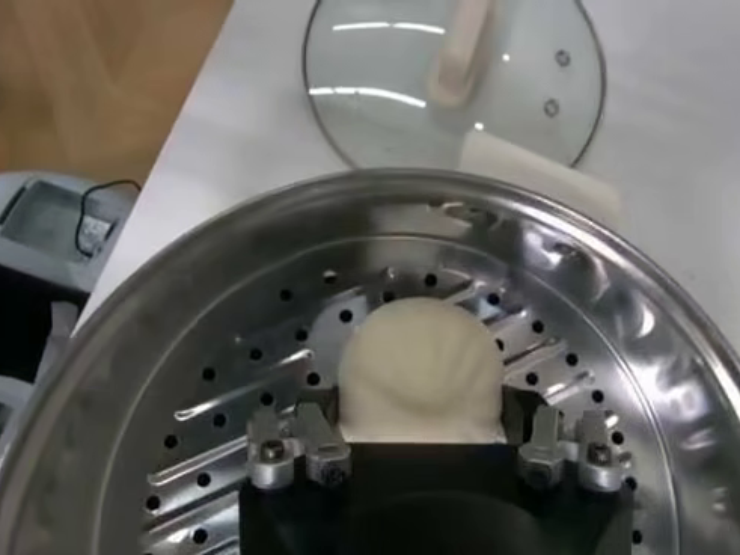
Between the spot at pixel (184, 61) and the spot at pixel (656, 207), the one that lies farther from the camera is the spot at pixel (184, 61).
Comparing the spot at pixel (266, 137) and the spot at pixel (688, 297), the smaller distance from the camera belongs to the spot at pixel (688, 297).
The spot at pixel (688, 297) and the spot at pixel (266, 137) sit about 35.5 cm from each other.
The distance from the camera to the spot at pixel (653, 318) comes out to 20.3 cm.
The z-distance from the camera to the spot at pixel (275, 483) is 14.4 cm.
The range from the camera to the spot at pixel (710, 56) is 46.7 cm.
